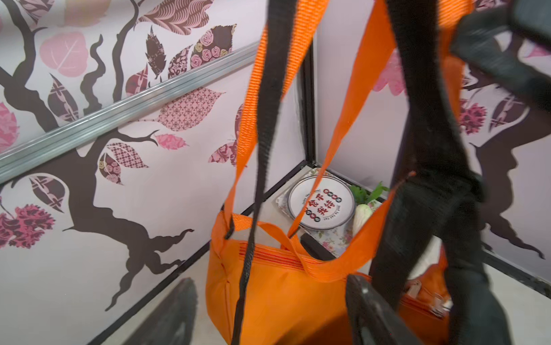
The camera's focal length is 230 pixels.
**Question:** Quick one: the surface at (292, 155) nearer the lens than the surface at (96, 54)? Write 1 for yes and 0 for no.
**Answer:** 0

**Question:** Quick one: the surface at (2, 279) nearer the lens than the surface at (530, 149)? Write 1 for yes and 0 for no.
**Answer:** 1

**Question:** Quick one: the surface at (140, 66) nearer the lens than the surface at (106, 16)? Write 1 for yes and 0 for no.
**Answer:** 0

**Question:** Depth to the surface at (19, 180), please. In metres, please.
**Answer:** Estimated at 0.351 meters.

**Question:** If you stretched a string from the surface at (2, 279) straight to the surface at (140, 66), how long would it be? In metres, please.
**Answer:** My estimate is 0.426 meters.

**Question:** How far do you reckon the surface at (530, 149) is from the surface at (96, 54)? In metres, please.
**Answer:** It's about 0.792 meters.

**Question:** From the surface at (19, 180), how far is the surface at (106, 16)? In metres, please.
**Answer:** Estimated: 0.285 meters.

